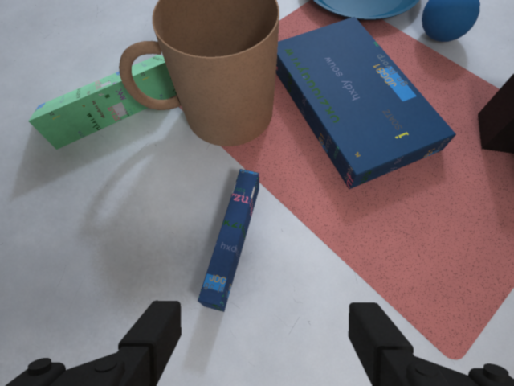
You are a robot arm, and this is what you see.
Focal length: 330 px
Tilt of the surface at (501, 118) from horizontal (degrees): 90°
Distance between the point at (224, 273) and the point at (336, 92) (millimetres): 204 mm
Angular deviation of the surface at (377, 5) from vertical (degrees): 90°
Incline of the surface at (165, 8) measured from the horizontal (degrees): 90°
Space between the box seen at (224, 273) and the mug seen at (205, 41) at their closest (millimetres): 44 mm
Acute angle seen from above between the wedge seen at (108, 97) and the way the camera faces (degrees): 61°
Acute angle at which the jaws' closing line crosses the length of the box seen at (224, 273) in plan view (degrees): 76°
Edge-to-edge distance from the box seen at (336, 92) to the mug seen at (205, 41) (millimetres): 20 mm
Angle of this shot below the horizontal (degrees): 64°
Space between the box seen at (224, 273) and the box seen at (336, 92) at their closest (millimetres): 76 mm
